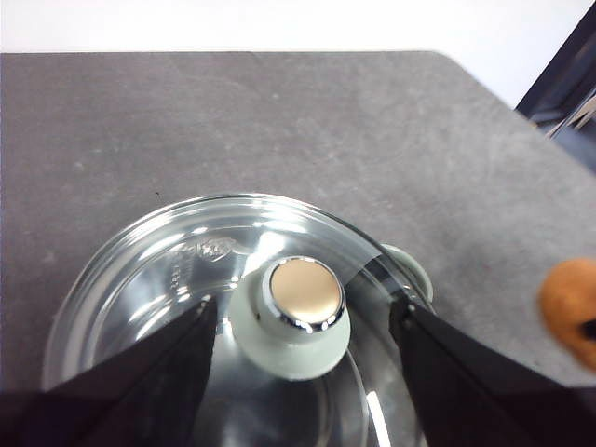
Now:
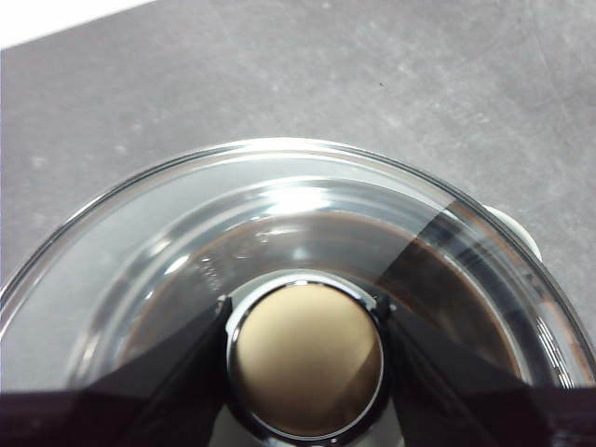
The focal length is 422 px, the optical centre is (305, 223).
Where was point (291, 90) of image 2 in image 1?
[242, 152]
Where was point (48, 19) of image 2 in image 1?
[26, 41]
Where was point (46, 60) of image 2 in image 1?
[12, 75]
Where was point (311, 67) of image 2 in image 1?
[260, 138]
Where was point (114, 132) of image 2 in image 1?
[73, 150]
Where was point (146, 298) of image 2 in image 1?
[173, 244]
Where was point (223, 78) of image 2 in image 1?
[183, 129]
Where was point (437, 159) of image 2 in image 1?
hidden
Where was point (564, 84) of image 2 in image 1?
[445, 192]
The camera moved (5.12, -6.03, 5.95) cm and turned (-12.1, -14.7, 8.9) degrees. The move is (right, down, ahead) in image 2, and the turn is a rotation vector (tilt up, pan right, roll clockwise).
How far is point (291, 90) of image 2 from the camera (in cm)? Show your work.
Same point in image 1: (242, 152)
Lens distortion: small
Corrected for the turn = (242, 152) rotated by (12.1, 14.7, -8.9) degrees = (332, 59)
Parallax in x = 332 - 291 = 41 px
Pixels from centre = 332 - 305 = 27 px
Depth = (focal length · move right - pixels from centre · move ahead) / parallax = (422 · 5.12 - 27 · 5.95) / 41 = (2160.64 - 160.65) / 41 = 1999.99 / 41 = 48.8 cm
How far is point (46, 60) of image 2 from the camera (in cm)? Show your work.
Same point in image 1: (12, 75)
Lens distortion: small
Corrected for the turn = (12, 75) rotated by (12.1, 14.7, -8.9) degrees = (110, 34)
Parallax in x = 110 - 46 = 64 px
Pixels from centre = 110 - 305 = -195 px
Depth = (focal length · move right - pixels from centre · move ahead) / parallax = (422 · 5.12 - (-195) · 5.95) / 64 = (2160.64 - (-1160.25)) / 64 = 3320.89 / 64 = 51.9 cm
